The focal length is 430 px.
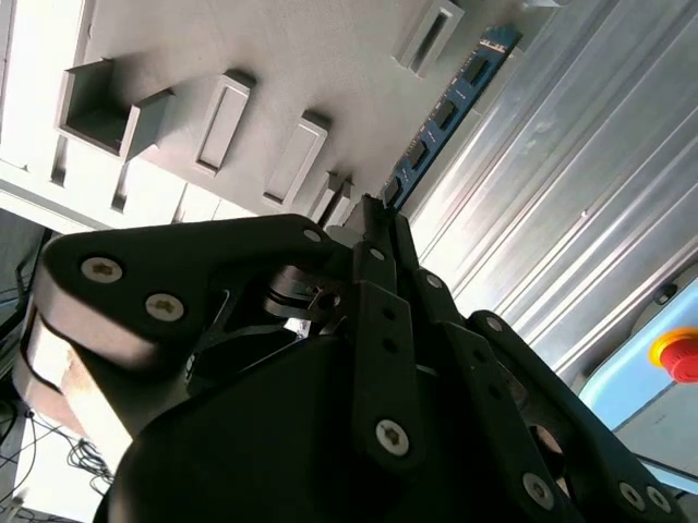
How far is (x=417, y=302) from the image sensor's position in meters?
0.120

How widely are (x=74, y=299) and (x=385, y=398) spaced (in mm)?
54

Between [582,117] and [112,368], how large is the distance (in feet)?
0.893

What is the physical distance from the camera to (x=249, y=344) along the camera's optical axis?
0.106m

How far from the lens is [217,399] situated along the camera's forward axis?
0.217 feet

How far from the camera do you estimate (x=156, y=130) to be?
0.250 metres

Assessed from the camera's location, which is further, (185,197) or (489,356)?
(185,197)

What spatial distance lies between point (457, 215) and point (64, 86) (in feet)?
0.756

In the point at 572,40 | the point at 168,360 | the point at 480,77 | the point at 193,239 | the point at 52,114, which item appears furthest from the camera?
the point at 52,114

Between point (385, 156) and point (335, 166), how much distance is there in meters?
0.031

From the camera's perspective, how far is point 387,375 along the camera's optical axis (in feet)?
0.259

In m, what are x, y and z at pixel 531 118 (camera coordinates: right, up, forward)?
(0.108, 0.082, 0.252)

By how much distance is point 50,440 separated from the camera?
1551mm

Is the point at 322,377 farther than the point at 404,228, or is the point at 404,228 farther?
the point at 404,228

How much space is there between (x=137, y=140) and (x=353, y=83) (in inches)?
4.75

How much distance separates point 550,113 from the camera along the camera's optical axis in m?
0.251

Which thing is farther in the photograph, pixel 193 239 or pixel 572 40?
pixel 572 40

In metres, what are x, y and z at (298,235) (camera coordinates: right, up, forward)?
(-0.013, 0.006, 0.115)

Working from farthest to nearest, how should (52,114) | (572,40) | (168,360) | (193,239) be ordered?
(52,114) > (572,40) > (193,239) > (168,360)

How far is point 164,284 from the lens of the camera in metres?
0.080

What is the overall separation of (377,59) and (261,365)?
0.204 m

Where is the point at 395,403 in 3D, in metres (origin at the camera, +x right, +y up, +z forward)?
(0.008, -0.025, 0.073)

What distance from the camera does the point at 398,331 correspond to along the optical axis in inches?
3.64
